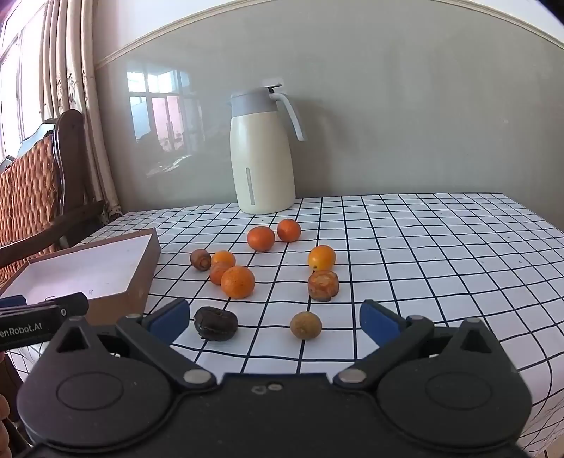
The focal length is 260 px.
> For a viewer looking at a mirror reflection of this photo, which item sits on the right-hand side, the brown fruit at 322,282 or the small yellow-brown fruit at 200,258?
the small yellow-brown fruit
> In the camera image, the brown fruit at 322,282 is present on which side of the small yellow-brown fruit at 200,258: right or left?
right
